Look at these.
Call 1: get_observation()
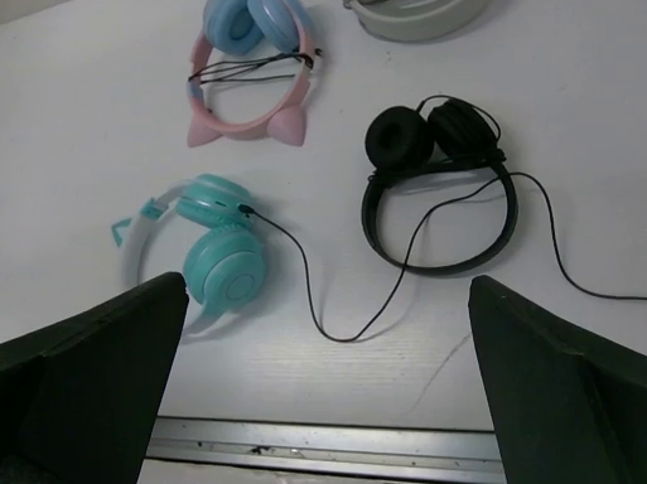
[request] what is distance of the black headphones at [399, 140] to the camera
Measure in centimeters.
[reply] Roughly 48.5 centimeters
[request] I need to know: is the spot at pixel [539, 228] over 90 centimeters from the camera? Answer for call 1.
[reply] No
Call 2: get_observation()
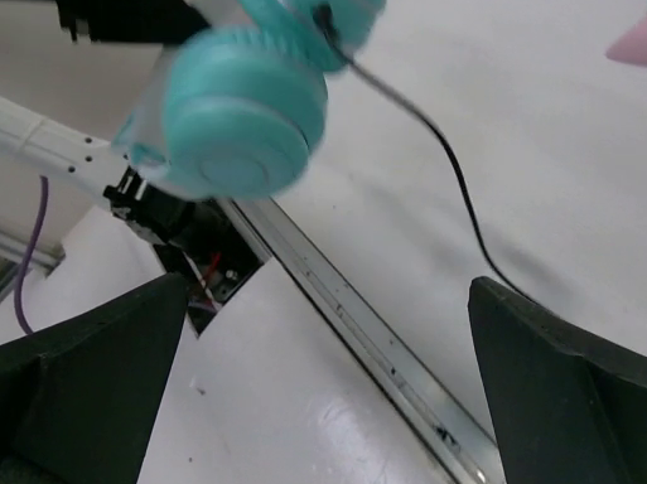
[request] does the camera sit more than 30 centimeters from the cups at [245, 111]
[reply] No
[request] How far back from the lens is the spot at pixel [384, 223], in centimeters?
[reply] Roughly 50.9 centimeters
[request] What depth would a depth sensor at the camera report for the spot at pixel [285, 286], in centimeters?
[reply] Roughly 53.6 centimeters
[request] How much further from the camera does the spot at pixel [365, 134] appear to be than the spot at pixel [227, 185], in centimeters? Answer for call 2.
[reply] Roughly 33.9 centimeters
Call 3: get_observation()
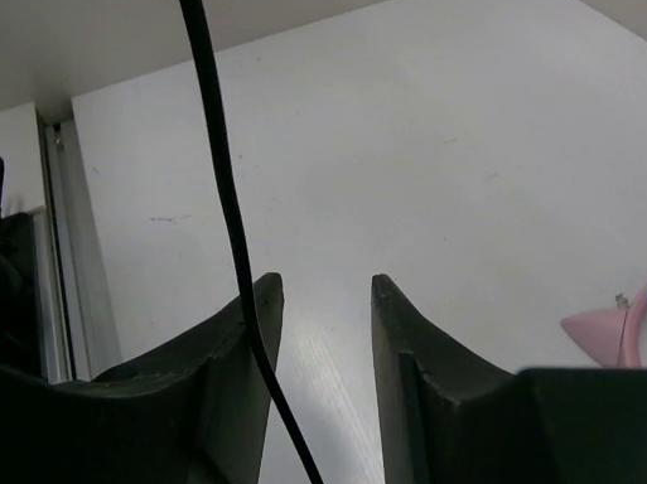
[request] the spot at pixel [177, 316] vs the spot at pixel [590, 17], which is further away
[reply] The spot at pixel [590, 17]
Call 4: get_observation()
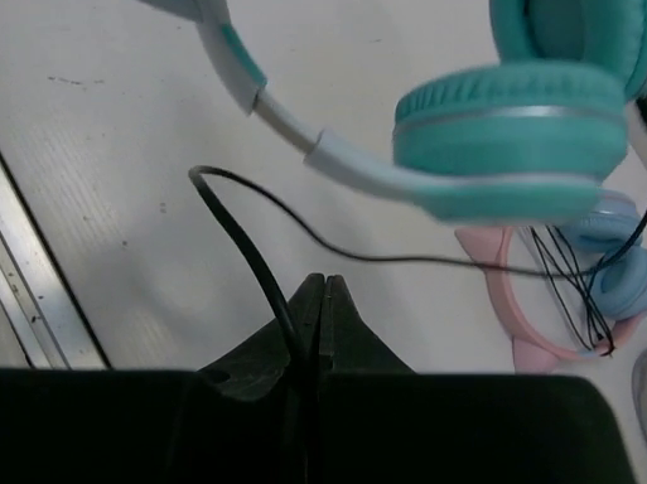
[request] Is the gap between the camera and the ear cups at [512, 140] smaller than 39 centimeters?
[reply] Yes
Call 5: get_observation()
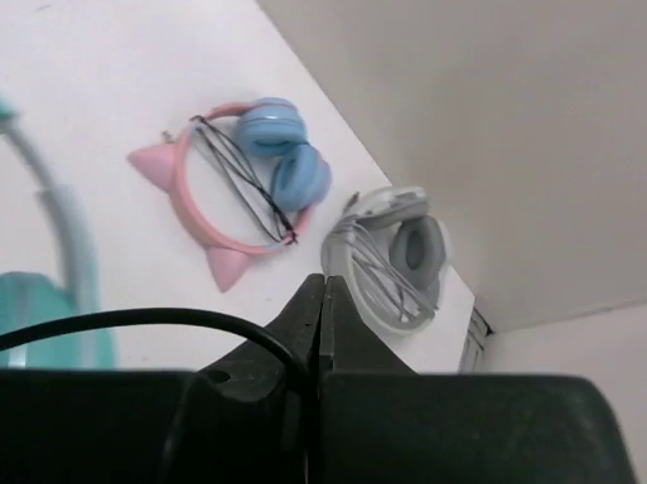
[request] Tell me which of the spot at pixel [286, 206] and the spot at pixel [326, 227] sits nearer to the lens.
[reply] The spot at pixel [286, 206]
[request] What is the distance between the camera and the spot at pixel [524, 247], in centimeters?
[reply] Roughly 81.2 centimeters
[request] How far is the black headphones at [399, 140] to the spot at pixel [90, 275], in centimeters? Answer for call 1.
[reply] Roughly 43.9 centimeters
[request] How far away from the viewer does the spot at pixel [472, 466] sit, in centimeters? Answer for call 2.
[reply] Roughly 36.6 centimeters
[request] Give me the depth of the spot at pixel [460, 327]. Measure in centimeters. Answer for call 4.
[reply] Roughly 47.5 centimeters
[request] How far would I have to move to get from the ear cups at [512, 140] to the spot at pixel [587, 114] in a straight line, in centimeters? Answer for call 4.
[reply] Roughly 2.6 centimeters
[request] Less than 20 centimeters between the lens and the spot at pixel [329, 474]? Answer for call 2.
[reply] No
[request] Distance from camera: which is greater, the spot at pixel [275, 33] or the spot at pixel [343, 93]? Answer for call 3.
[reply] The spot at pixel [275, 33]
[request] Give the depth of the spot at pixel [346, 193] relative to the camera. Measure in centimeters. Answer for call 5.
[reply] Roughly 74.1 centimeters
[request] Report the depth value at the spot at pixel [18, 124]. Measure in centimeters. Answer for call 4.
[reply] Roughly 37.4 centimeters
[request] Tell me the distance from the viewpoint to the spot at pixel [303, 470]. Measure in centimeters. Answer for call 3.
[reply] Roughly 34.6 centimeters
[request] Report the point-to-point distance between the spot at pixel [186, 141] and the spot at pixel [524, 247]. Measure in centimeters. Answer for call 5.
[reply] Roughly 57.1 centimeters
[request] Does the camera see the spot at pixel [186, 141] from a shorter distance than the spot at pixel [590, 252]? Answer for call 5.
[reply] Yes
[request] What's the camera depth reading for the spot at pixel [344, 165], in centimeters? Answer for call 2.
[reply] Roughly 57.8 centimeters
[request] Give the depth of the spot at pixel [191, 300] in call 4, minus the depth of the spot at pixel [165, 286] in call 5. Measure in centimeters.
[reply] -10.3 centimeters
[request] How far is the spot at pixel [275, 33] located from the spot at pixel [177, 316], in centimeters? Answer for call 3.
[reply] Roughly 44.1 centimeters
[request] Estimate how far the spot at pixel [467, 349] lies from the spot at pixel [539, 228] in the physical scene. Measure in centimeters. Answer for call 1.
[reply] Roughly 12.9 centimeters
